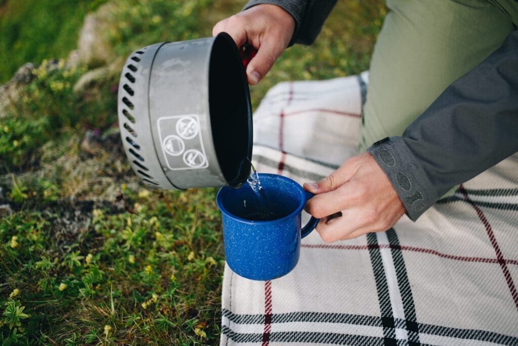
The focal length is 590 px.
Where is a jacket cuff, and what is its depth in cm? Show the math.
Position in the image: (404, 175)
Opposite edges: (382, 140), (426, 209)
Apparent size = sqrt((426 - 382)^2 + (209 - 140)^2) = 82 px
True size ≈ 8.0 cm
Depth = focal length * true size / apparent size = 590 * 8.0 / 82 = 57.6 cm
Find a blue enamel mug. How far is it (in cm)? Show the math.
Position in the image: (263, 235)
Opposite edges: (251, 279), (276, 174)
Apparent size = sqrt((276 - 251)^2 + (279 - 174)^2) = 108 px
True size ≈ 10.5 cm
Depth = focal length * true size / apparent size = 590 * 10.5 / 108 = 57.4 cm
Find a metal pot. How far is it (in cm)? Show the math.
Position in the image: (186, 113)
Opposite edges: (177, 42), (196, 187)
Apparent size = sqrt((196 - 177)^2 + (187 - 42)^2) = 146 px
True size ≈ 12.3 cm
Depth = focal length * true size / apparent size = 590 * 12.3 / 146 = 49.7 cm
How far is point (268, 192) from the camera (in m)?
0.612
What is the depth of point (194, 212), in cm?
75.2
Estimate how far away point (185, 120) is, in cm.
48.2
